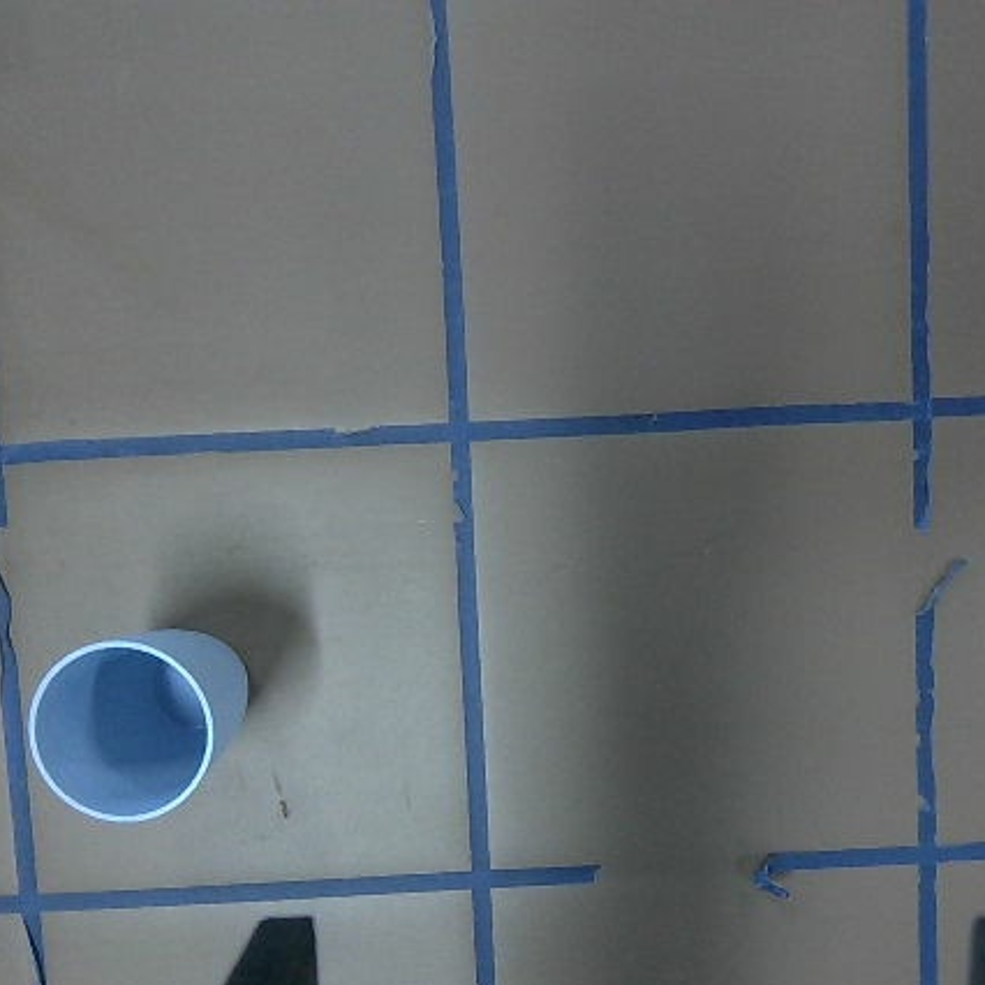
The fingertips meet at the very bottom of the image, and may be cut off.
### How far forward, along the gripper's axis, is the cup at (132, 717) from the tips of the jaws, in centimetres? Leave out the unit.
37.9

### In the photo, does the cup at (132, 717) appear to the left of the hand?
Yes

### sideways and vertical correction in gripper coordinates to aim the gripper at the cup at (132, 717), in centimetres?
left 22.6; down 6.4

